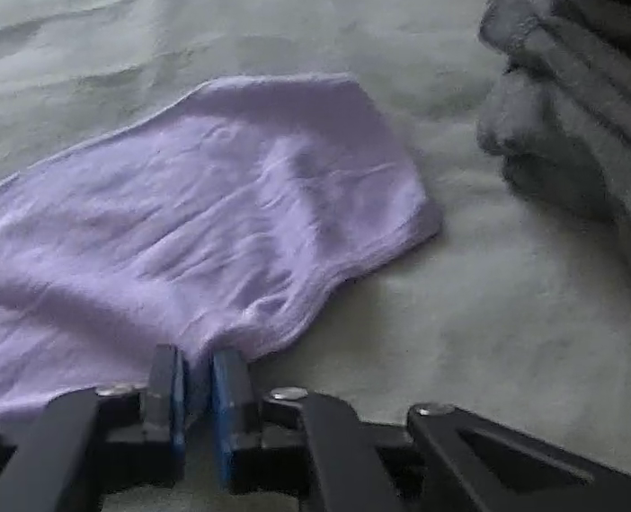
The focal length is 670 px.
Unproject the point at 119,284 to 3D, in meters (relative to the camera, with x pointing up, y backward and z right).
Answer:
(-0.009, -0.187, -0.056)

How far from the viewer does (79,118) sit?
9.28 inches

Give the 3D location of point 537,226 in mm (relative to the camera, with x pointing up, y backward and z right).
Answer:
(8, -210, 73)

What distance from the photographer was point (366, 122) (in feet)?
0.751

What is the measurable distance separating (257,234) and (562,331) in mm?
95

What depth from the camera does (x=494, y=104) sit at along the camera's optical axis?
21.2 centimetres

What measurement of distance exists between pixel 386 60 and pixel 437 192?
7.2 centimetres

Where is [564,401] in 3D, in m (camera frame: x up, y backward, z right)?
(-0.040, -0.171, 0.068)

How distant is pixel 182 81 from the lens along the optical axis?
249mm

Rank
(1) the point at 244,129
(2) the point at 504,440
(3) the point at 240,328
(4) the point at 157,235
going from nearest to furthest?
(2) the point at 504,440
(3) the point at 240,328
(4) the point at 157,235
(1) the point at 244,129

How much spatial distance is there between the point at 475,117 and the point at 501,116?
0.037m

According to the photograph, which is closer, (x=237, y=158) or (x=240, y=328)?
(x=240, y=328)

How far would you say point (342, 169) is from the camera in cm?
21.9

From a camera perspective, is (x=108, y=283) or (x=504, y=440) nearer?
(x=504, y=440)

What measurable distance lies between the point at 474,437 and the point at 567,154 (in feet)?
0.414

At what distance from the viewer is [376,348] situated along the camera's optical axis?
7.10 inches

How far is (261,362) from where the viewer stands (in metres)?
0.176

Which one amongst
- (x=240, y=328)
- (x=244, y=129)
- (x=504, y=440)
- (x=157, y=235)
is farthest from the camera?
(x=244, y=129)

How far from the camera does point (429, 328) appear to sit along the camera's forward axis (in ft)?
0.607

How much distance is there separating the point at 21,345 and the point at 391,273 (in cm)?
10.8

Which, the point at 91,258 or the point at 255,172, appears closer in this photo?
the point at 91,258

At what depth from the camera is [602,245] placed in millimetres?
206

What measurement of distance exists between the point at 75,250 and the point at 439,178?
0.121 meters
